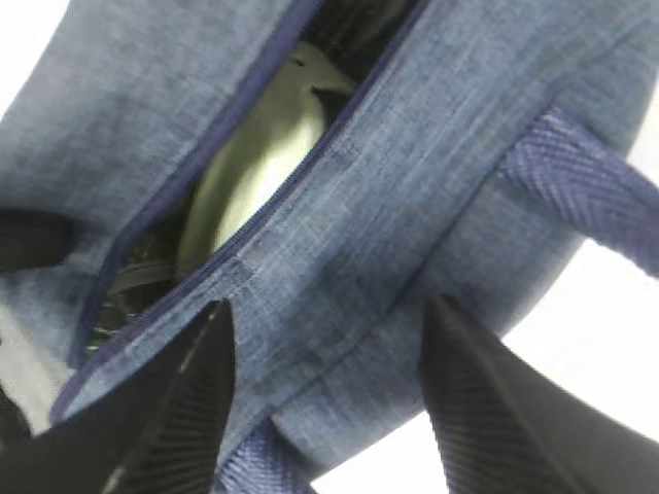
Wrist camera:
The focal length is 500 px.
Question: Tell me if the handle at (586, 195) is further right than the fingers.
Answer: Yes.

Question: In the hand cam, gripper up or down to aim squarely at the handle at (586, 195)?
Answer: up

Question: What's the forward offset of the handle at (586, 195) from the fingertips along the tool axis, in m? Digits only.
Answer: 0.005

